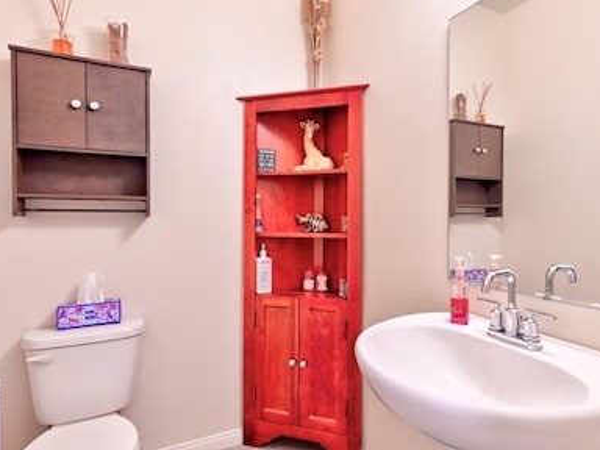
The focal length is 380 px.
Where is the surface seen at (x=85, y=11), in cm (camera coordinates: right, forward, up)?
(-98, 179, 98)

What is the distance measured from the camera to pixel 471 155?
4.34ft

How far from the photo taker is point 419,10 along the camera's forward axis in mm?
1510

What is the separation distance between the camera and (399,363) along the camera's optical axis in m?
1.15

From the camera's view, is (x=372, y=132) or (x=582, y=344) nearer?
(x=582, y=344)

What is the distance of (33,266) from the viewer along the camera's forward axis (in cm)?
173

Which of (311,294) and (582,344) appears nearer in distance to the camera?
(582,344)

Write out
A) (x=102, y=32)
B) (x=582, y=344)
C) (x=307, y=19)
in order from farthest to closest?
(x=307, y=19) → (x=102, y=32) → (x=582, y=344)

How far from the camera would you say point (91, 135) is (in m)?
1.67

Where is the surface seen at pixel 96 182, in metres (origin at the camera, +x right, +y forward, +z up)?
(-0.94, 1.82, 0.20)

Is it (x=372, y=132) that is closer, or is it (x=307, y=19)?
(x=372, y=132)

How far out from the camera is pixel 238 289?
212 centimetres

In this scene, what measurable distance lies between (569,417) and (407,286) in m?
0.94

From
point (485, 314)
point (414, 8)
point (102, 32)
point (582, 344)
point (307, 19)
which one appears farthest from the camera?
point (307, 19)

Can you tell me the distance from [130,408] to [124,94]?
1489 mm

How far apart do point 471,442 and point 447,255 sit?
0.78 m

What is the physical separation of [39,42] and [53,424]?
162cm

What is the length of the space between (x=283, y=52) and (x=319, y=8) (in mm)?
310

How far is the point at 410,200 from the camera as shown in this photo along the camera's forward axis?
1.59m

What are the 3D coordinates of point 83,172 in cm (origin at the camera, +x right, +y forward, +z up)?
(-99, 180, 24)

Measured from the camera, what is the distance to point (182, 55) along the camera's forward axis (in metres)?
1.96

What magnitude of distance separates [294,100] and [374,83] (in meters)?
0.42

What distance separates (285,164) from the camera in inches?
86.4
